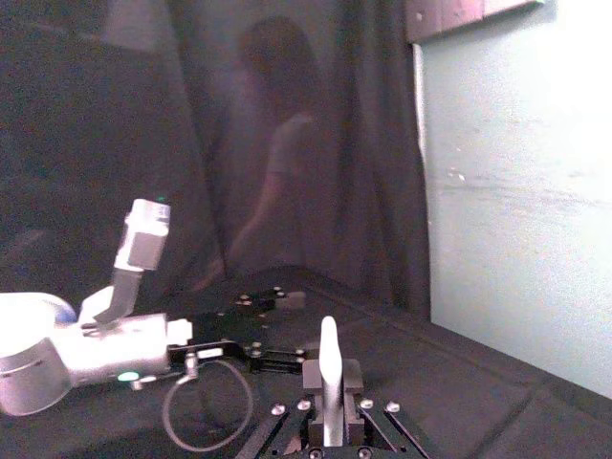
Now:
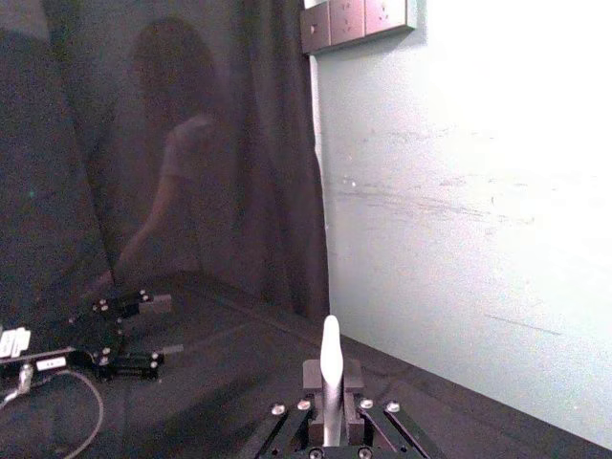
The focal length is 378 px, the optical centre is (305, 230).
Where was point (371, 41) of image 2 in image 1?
[487, 23]
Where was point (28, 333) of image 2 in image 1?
[190, 324]
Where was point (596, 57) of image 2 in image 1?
out of view
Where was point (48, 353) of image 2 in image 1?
[208, 343]
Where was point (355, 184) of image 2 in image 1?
[463, 177]
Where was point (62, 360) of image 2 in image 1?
[219, 350]
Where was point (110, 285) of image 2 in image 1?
[223, 276]
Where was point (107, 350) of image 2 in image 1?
[258, 344]
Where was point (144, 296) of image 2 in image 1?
[279, 293]
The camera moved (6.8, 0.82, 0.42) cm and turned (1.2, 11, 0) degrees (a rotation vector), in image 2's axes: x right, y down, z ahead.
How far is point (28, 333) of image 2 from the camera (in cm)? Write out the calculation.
In image 1: (190, 324)
Lens distortion: small
Without the rotation = (190, 324) rotated by (-1.2, -11, 0) degrees = (104, 341)
Shift in x = 104 − 28 = 76 px
Pixels from centre = 104 − 305 = -201 px
Depth = (focal length × move right − pixels from centre × move ahead) ÷ shift = (378 × 6.8 − (-201) × 0.42) ÷ 76 = (2570.4 − (-84.42)) ÷ 76 = 2654.82 ÷ 76 = 34.9 cm
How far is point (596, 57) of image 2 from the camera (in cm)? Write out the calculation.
In image 1: out of view, so can't triangulate
Estimated depth ≈ 52.5 cm
